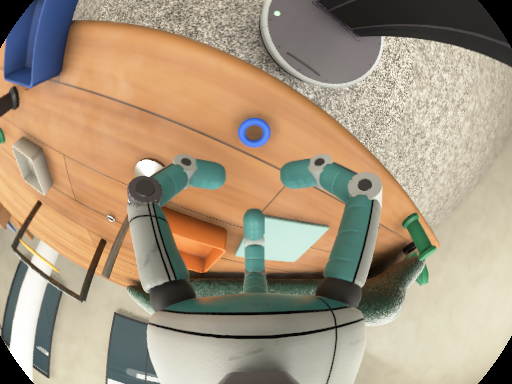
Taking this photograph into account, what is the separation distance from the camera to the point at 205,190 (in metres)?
0.22

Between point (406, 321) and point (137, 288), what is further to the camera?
point (406, 321)

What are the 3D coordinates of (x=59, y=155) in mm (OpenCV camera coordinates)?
(-321, -60, 155)

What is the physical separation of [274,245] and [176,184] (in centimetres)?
25.1

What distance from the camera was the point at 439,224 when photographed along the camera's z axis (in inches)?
75.76

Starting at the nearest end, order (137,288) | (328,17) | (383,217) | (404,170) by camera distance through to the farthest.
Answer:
(383,217) → (328,17) → (137,288) → (404,170)

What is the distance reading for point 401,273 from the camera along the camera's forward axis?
0.29 meters

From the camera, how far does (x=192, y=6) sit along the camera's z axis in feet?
1.51

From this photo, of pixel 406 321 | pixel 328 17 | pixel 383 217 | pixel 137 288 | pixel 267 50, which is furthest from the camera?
pixel 406 321

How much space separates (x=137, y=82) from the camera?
119 mm

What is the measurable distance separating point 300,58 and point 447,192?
2608mm

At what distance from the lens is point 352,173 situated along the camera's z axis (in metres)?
0.07

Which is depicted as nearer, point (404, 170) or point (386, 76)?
point (386, 76)

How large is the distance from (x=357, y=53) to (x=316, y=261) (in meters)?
0.76

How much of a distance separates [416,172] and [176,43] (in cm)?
188.8

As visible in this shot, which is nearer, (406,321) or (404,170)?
(404,170)

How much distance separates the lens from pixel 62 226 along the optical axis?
30.2cm

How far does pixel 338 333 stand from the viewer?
29mm

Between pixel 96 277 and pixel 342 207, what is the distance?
382.4cm

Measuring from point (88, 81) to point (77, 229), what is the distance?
17.01 inches

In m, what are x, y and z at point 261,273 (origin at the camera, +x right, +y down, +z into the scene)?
(0.004, 0.058, 0.117)

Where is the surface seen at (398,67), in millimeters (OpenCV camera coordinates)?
(850, -742, 619)

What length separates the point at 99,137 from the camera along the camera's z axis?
0.495 ft
